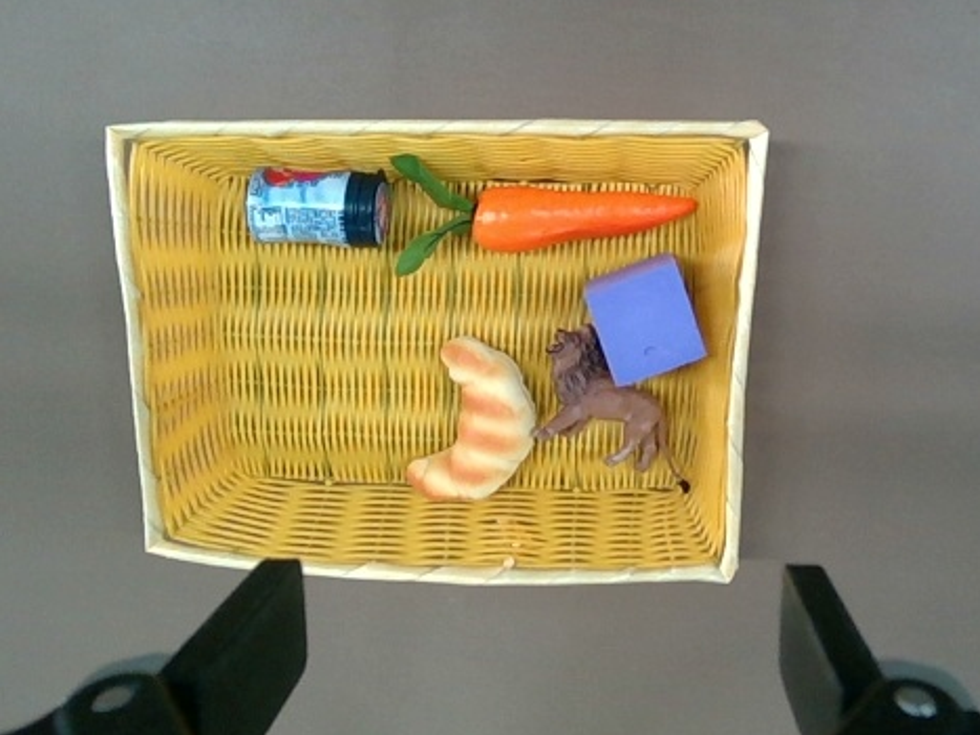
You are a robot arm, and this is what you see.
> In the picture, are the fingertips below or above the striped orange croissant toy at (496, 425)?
Below
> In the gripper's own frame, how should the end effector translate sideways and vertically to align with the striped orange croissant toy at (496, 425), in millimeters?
Left 57mm and down 74mm
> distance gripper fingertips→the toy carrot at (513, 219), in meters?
0.366m
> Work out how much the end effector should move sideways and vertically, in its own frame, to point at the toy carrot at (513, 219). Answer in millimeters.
Left 44mm and up 61mm
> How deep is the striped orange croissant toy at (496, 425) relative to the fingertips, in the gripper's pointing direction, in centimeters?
36.4cm
